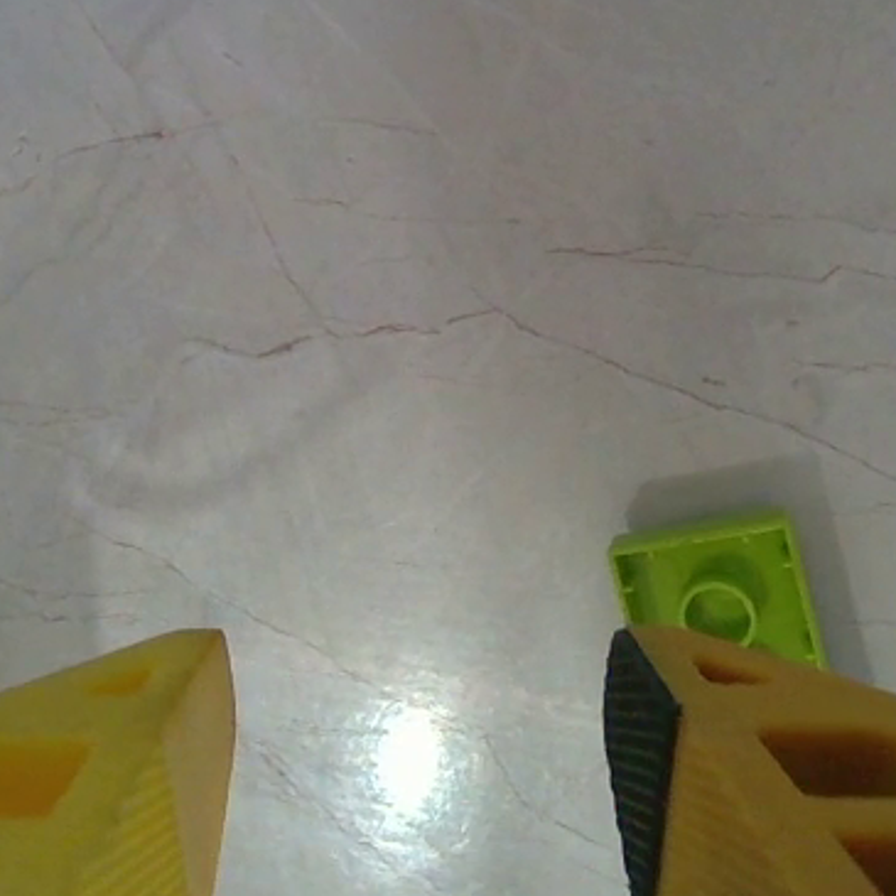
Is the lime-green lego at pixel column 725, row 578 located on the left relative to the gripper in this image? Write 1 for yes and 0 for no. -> 0
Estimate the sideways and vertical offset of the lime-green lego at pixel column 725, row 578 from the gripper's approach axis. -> right 2.1 in and down 1.7 in
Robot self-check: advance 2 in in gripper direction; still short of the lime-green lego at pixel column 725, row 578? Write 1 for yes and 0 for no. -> 1
